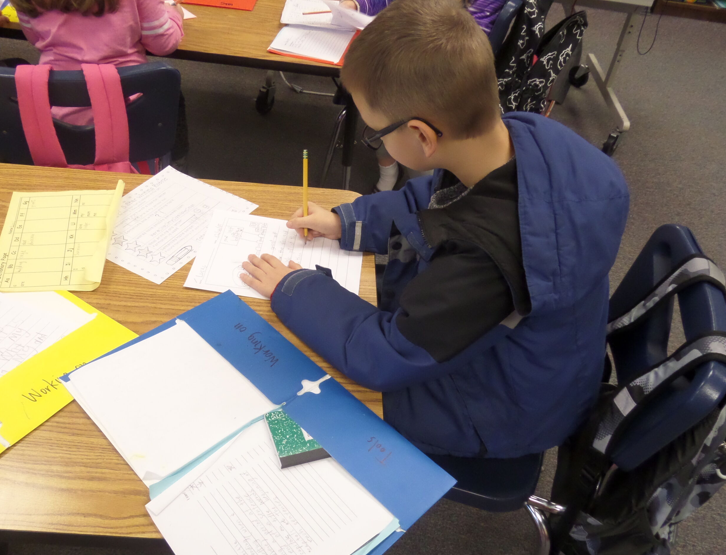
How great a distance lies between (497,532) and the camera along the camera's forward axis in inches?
53.8

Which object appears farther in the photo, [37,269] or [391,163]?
[391,163]

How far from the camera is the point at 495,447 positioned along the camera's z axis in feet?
2.94

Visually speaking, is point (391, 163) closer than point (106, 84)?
No

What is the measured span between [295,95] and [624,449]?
2.56 meters

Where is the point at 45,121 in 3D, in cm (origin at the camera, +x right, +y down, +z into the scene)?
(-68, -33, 108)

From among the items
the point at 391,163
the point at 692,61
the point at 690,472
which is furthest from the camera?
the point at 692,61

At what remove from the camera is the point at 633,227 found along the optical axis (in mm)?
2258

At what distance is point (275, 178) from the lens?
233 centimetres

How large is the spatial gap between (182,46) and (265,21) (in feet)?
0.99

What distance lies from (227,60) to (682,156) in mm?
2360

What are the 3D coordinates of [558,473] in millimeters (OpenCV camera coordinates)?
(385, 386, 1002)

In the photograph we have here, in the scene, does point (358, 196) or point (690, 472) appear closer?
point (690, 472)

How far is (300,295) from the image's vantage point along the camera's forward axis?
795 millimetres

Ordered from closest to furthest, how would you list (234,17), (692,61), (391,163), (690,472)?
1. (690,472)
2. (234,17)
3. (391,163)
4. (692,61)

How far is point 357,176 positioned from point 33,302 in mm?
1785

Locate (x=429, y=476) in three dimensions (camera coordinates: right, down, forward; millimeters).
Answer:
(83, 248, 634)

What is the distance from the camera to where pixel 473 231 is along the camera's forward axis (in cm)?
68

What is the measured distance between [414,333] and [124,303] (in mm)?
466

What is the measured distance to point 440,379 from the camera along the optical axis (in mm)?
865

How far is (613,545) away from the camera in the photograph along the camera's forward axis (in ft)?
2.81

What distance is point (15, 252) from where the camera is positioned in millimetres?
846

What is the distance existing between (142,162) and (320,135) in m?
1.26
